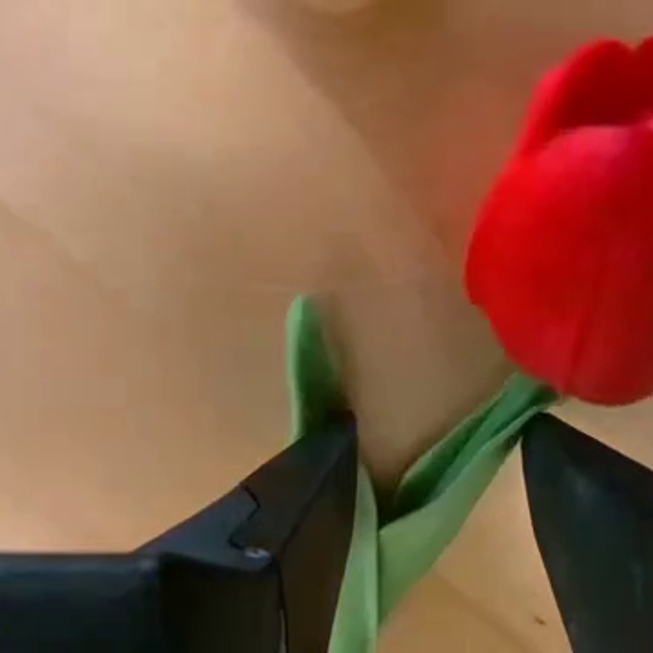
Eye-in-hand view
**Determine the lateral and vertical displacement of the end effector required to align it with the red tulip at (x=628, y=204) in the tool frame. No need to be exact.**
17mm right and 46mm up

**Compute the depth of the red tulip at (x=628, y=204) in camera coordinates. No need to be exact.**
68mm

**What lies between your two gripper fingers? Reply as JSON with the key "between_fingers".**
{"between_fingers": "green leaves and stem of a flower"}

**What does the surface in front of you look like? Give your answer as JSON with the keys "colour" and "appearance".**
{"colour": "light tan", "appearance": "smooth, like pale wood"}

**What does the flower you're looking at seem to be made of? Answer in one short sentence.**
It seems to be artificial, probably made of fabric or soft plastic.

